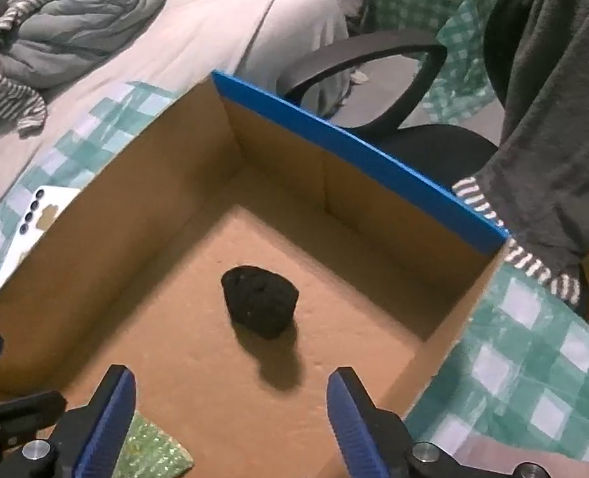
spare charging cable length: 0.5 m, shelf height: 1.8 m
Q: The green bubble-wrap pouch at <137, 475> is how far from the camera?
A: approx. 23.3 cm
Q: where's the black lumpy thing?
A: inside the cardboard box
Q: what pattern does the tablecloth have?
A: green and white checks
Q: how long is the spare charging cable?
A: the spare charging cable is 0.5 m long.
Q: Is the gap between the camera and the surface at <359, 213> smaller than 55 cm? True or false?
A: true
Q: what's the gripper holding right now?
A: it isn't holding anything, the jaws are open and empty.
